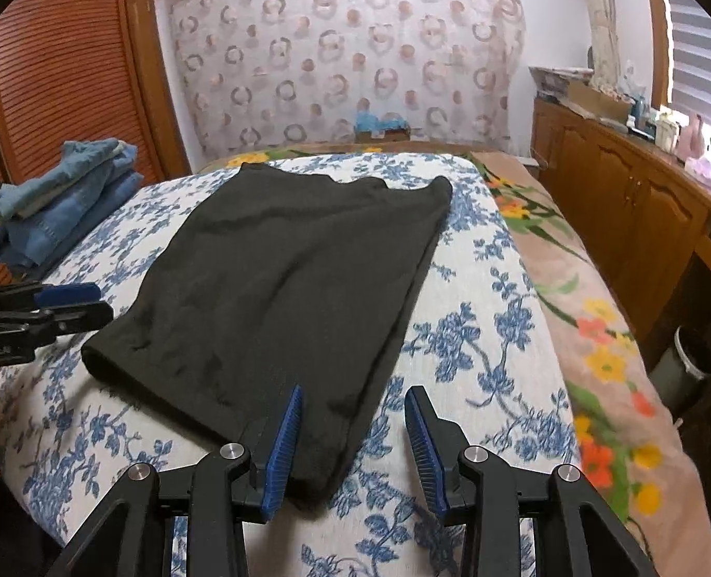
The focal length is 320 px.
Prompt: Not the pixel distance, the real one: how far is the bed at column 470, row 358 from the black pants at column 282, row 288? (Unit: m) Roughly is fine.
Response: 0.11

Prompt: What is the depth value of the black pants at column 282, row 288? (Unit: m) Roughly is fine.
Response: 0.19

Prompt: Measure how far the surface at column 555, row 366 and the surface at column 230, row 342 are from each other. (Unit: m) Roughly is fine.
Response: 0.17

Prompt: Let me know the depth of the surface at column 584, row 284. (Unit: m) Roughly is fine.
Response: 0.57

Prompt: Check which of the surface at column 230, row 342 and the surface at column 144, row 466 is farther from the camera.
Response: surface at column 230, row 342

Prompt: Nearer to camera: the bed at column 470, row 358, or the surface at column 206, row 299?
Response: bed at column 470, row 358

